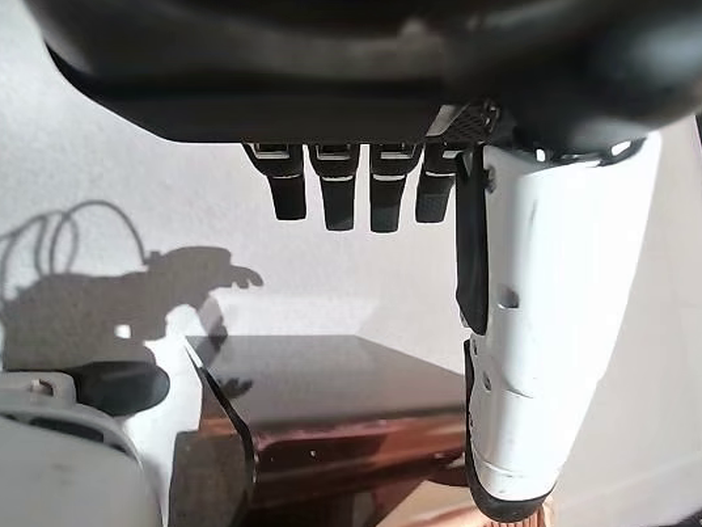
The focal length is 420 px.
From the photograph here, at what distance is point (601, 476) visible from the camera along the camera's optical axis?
2.798ft

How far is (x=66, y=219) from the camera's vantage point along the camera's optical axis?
1.671 ft

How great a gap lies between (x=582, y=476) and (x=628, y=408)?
20.1 cm

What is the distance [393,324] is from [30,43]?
60.6 centimetres

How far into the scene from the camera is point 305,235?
0.64m

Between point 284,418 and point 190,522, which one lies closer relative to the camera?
point 284,418

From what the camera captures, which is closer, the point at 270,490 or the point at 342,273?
the point at 270,490

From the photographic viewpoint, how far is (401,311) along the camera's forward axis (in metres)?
0.69

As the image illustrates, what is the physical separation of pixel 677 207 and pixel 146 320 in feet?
4.10

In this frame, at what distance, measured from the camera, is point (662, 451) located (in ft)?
3.13

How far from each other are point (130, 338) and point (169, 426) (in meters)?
0.12

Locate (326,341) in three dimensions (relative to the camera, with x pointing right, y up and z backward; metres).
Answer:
(-0.037, -0.116, -0.630)

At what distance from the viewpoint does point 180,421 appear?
53.3 centimetres

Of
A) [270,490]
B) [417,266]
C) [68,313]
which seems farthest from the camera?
[417,266]

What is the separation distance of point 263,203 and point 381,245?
0.20 m

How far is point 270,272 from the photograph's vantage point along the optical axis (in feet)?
2.00

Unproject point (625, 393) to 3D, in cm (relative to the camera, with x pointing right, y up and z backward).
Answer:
(60.1, -28.6, -91.3)

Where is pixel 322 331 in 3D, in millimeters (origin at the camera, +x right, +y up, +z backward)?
(-42, -101, -630)

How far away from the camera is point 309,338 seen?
619mm

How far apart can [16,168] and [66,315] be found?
17.7 cm

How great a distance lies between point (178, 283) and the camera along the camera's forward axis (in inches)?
21.79

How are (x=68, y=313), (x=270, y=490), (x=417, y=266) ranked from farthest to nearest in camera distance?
1. (x=417, y=266)
2. (x=68, y=313)
3. (x=270, y=490)
